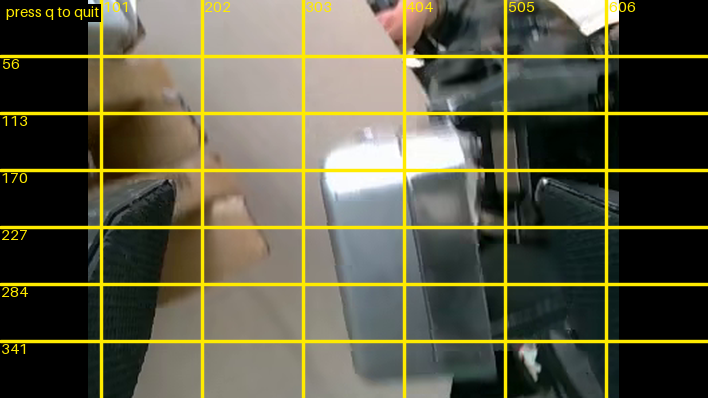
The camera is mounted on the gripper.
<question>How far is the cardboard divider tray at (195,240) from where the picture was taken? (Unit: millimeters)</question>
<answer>189</answer>
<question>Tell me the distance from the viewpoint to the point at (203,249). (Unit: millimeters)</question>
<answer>188</answer>
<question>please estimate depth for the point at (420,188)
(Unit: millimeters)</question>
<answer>91</answer>
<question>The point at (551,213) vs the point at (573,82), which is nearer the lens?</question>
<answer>point at (551,213)</answer>
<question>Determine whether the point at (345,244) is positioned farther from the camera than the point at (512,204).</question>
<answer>no</answer>
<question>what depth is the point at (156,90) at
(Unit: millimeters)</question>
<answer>193</answer>
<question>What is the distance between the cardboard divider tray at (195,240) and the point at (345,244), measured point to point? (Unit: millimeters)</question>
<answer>110</answer>
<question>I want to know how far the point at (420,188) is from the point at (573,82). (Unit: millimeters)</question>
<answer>76</answer>
